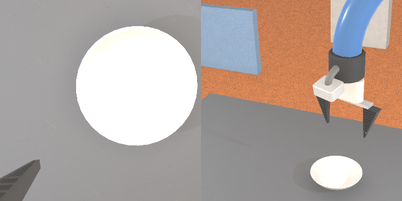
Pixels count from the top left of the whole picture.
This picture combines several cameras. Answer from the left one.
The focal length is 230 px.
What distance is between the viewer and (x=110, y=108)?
0.811 feet

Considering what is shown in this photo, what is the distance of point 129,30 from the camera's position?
20.8 cm

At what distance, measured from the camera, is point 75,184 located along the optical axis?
279 millimetres

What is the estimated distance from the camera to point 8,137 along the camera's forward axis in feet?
0.888

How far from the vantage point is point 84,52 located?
24.1 centimetres

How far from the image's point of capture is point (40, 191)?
0.284 metres

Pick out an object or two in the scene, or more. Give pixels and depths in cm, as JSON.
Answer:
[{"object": "bowl", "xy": [136, 85], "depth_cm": 24.1}]

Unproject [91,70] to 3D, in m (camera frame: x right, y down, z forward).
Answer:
(-0.009, -0.030, 0.230)

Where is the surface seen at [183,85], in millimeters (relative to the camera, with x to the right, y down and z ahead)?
(83, -15, 226)

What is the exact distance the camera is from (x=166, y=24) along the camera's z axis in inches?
8.93

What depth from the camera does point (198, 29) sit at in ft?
0.738
